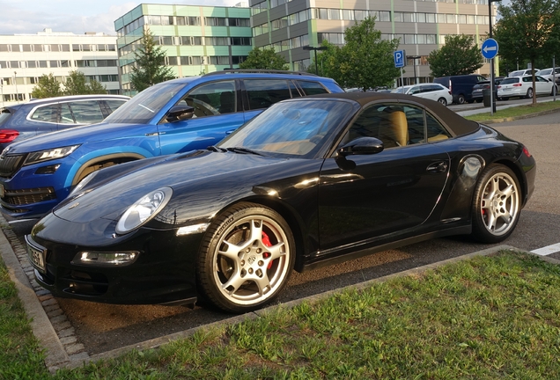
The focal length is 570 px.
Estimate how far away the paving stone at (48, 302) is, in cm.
413.7
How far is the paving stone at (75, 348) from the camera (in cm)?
332.2
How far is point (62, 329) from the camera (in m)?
3.67
